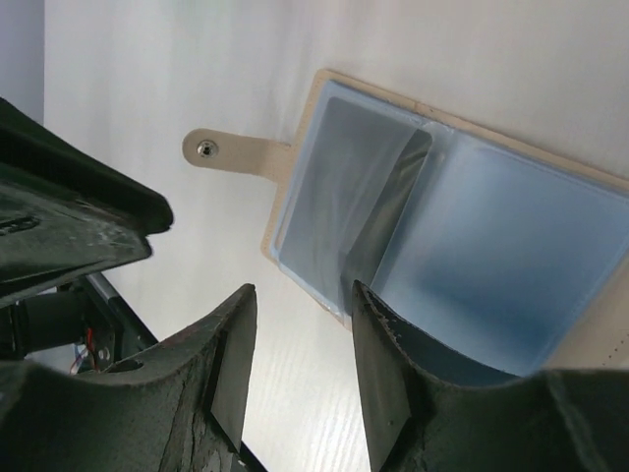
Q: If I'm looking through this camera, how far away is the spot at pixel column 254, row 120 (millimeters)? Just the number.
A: 226
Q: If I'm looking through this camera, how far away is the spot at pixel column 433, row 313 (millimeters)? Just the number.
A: 152
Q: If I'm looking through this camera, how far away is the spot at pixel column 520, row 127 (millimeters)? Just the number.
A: 128
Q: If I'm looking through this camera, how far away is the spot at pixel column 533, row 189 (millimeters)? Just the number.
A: 126
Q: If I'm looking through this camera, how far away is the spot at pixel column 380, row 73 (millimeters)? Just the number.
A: 164
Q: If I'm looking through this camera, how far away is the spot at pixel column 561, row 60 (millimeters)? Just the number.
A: 118
